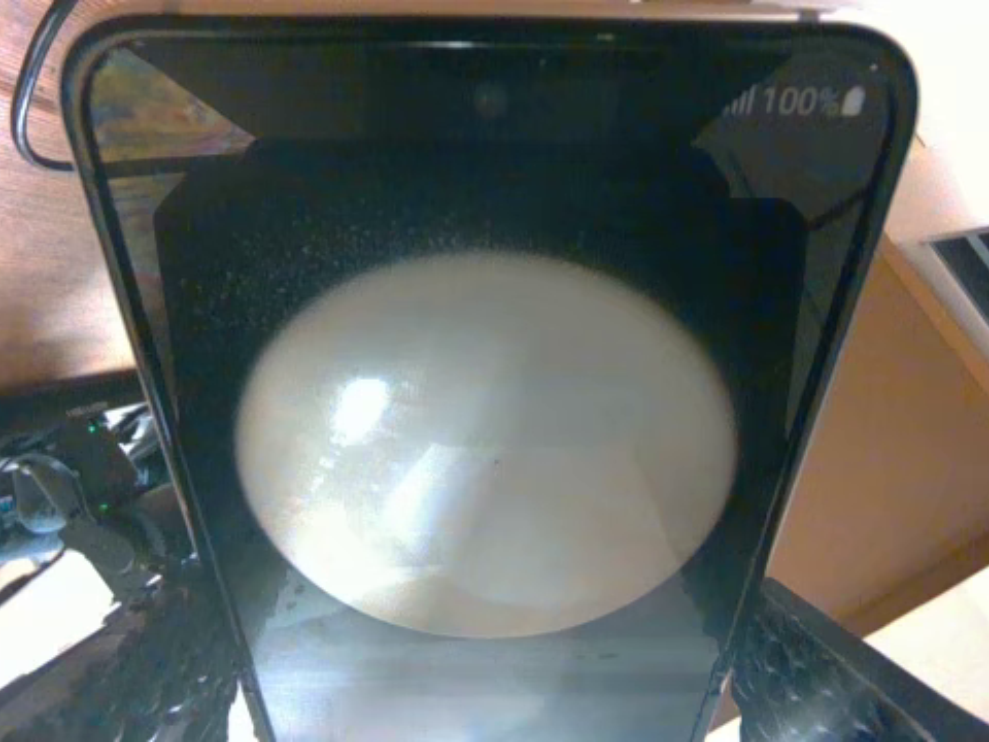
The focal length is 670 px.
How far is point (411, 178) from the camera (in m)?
0.064
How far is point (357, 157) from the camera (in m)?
0.063
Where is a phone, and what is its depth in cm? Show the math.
Pixel: (491, 233)
Edge pixels: (141, 372), (827, 372)
Span in the image = 827 - 141 = 686 px
Real span ≈ 7.4 cm
Distance from the camera = focal length * real span / span in the image = 670 * 7.4 / 686 = 7.2 cm
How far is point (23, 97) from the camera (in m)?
0.225
